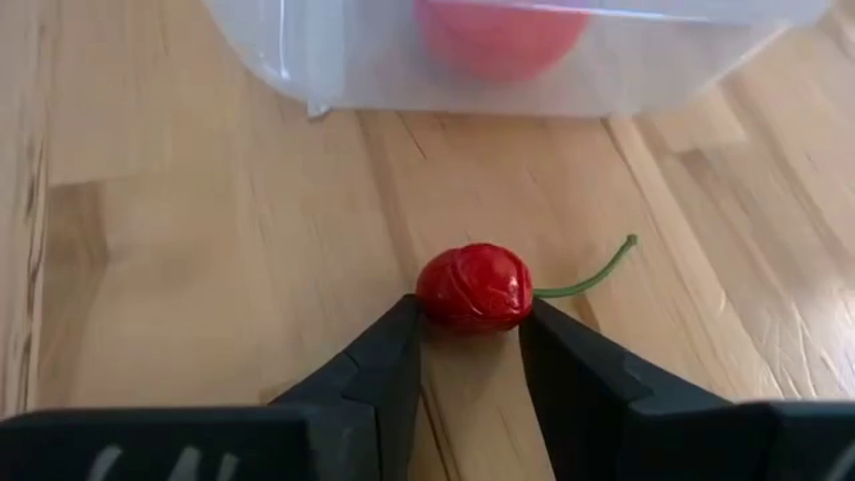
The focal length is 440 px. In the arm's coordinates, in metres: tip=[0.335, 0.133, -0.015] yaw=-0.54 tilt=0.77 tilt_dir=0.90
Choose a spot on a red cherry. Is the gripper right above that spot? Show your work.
Red cherry: pixel (474, 283)
Going straight down, the gripper lands at: (476, 316)
Error right in the image ~ -0.004 m
Error up in the image ~ 0.003 m
Image right, in the arm's axes = (cos(yaw), sin(yaw)) = (cos(-0.54), sin(-0.54)) = (0.858, -0.514)
Image up, in the arm's axes = (-sin(yaw), cos(yaw)) = (0.514, 0.858)
Move = error right * image right + error up * image up = -0.004 * (0.858, -0.514) + 0.003 * (0.514, 0.858) = (-0.002, 0.005) m
Target = tip + move = (0.335, 0.133) + (-0.002, 0.005) = (0.333, 0.138) m
Distance to move = sqrt((-0.002)**2 + 0.005**2) = 0.005 m
Lined up (within 0.02 m)? 0.005 < 0.02, so yes
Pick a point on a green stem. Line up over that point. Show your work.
Green stem: pixel (589, 282)
Going straight down, the gripper lands at: (476, 316)
Error right in the image ~ 0.034 m
Error up in the image ~ 0.012 m
Image right, in the arm's axes = (cos(yaw), sin(yaw)) = (cos(-0.54), sin(-0.54)) = (0.858, -0.514)
Image up, in the arm's axes = (-sin(yaw), cos(yaw)) = (0.514, 0.858)
Move = error right * image right + error up * image up = 0.034 * (0.858, -0.514) + 0.012 * (0.514, 0.858) = (0.035, -0.007) m
Target = tip + move = (0.335, 0.133) + (0.035, -0.007) = (0.370, 0.126) m
Distance to move = sqrt(0.035**2 + (-0.007)**2) = 0.036 m
Lined up already (within 0.02 m)? 0.036 >= 0.02, so no
